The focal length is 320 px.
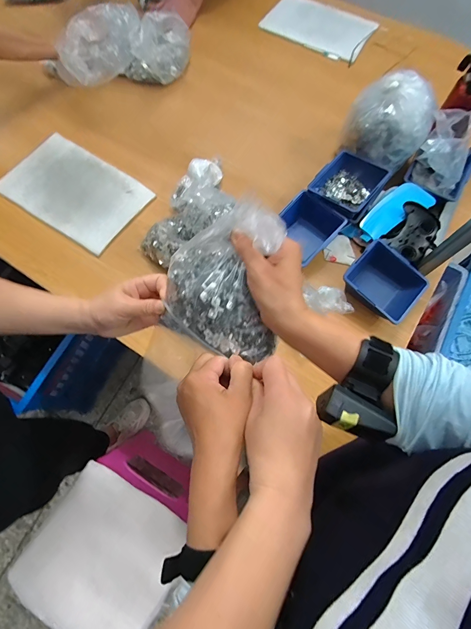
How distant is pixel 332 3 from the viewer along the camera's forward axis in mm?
942

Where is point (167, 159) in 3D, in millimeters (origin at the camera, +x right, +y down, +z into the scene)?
(-169, -382, 789)

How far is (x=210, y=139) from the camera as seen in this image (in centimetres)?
81.2

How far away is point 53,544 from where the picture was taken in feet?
2.434

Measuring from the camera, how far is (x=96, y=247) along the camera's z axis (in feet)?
2.306

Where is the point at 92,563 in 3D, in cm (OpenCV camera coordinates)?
(-32.1, 55.7, 71.7)

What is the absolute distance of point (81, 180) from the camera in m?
0.760

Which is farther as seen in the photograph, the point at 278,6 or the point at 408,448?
the point at 278,6

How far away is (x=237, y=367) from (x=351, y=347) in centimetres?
11.2

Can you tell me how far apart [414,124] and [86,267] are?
73.2cm

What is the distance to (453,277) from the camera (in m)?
1.000

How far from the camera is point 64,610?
68.2 cm

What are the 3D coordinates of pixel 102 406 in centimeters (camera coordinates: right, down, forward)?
(-52.4, 36.3, 125.9)

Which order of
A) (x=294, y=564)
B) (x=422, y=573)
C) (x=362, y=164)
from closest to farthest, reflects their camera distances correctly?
(x=422, y=573) → (x=294, y=564) → (x=362, y=164)

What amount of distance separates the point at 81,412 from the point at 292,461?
4.057 feet

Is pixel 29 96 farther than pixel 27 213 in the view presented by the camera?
Yes

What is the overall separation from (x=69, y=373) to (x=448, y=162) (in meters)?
1.159

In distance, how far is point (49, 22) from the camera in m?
1.008

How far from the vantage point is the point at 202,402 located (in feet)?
0.947

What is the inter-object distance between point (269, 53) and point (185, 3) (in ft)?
0.970

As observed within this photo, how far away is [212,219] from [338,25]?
82.3 centimetres

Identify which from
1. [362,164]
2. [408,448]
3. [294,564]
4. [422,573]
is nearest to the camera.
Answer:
[422,573]

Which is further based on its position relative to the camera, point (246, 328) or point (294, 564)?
point (246, 328)
